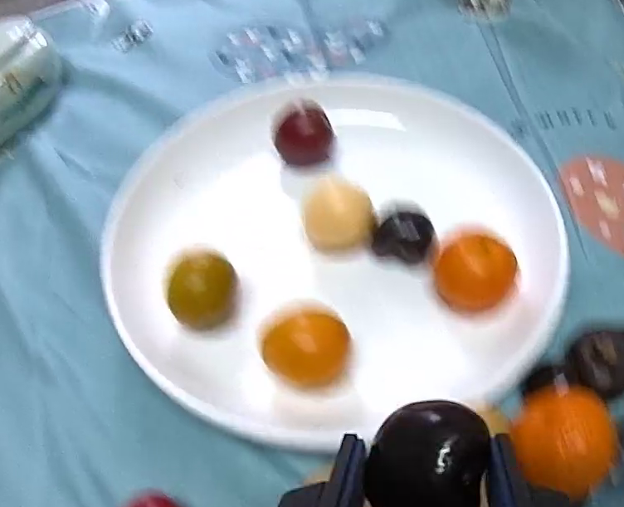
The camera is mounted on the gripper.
Taking 60 centimetres as the threshold, is the spot at pixel <491, 109> beyond it from the camera? True or false? Answer: False
Checking: how far is the spot at pixel <588, 223> from the spot at pixel <537, 502>? Give it in centimetres. A rough figure will do. Spell it out. Answer: Twenty-seven centimetres
Looking at this photo, what's the depth of the spot at pixel <537, 502>? Give it in centimetres. A rough figure will do. Spell it out. Answer: Eight centimetres
please estimate depth for the spot at pixel <274, 7>
Give it in centimetres. A rough figure will do. Spell it out. Answer: Fifty centimetres
camera to the spot at pixel <220, 87> distance pls
Give it in centimetres. A rough figure will do. Spell it out. Answer: Forty-one centimetres
